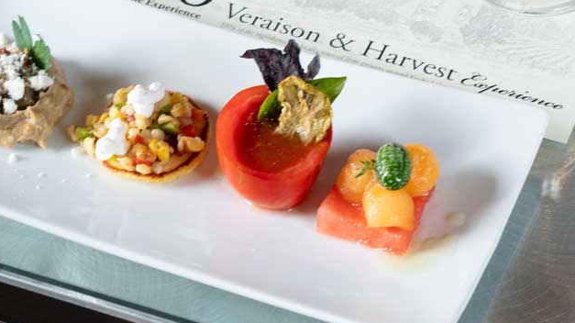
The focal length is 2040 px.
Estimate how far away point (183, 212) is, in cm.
83.8
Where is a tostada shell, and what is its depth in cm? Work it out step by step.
Location: (178, 169)
Edges: (123, 177), (210, 138)
Size in pixels = sqrt((210 - 123)^2 + (177 - 138)^2) = 95 px
Real size: about 4.0 cm
Distance from the camera = focal length * real size / size in pixels = 2040 * 4.0 / 95 = 85.9 cm
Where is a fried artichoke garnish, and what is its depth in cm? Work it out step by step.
Location: (304, 111)
Edges: (288, 77), (316, 140)
Size in pixels = sqrt((316 - 288)^2 + (140 - 77)^2) = 69 px
Real size: about 2.8 cm
Distance from the camera = focal length * real size / size in pixels = 2040 * 2.8 / 69 = 82.8 cm
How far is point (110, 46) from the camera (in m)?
0.91
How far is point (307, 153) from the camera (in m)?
0.82
